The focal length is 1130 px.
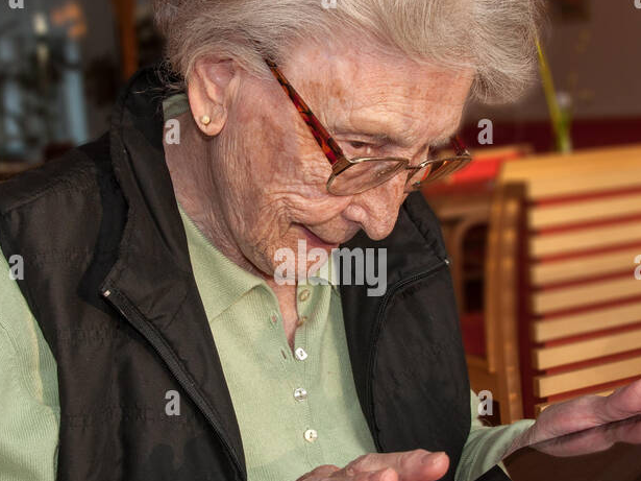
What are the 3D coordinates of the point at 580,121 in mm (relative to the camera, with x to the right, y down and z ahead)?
(1698, -773, 7477)

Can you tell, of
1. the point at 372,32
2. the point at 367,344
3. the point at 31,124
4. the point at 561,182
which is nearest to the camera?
the point at 372,32

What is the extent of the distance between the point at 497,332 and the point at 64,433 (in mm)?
1561

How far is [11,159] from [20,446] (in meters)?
10.4

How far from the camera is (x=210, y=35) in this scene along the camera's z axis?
1237 mm

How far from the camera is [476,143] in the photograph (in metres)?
8.72

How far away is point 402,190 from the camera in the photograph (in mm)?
1264

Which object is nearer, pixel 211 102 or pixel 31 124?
pixel 211 102

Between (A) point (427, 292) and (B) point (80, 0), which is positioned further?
(B) point (80, 0)

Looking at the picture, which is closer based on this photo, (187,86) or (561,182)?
(187,86)

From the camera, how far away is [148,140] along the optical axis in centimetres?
133

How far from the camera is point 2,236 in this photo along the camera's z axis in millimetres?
1142

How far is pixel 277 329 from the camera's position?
1322 mm

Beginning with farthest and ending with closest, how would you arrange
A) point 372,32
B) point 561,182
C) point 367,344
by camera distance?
point 561,182
point 367,344
point 372,32

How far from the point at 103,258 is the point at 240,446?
25 cm

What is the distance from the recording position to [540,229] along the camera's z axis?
1.83 m

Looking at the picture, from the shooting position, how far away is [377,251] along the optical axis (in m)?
1.46

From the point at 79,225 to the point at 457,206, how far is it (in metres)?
3.21

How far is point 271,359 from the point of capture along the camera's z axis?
131cm

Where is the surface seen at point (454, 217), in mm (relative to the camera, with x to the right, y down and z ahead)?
(526, -88, 4449)

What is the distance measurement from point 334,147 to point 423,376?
37cm

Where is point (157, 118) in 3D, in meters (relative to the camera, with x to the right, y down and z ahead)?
(-0.20, -0.15, 1.38)

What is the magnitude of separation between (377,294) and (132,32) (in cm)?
1008
